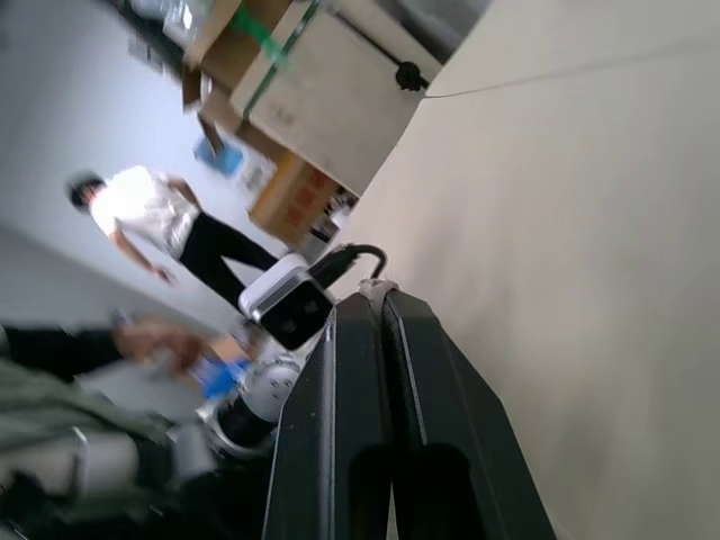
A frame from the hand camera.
In camera coordinates, the surface at (x=32, y=356) has a depth of 86.6 cm.
The surface at (x=79, y=450) appears at a camera distance of 39.3 cm.
As the crow flies, the surface at (x=79, y=450) to the surface at (x=227, y=483) is 13.5 cm.
In camera coordinates, the surface at (x=39, y=496) has a depth of 35.6 cm.
distance from the surface at (x=441, y=352) to the surface at (x=379, y=303) is roughly 2.4 cm
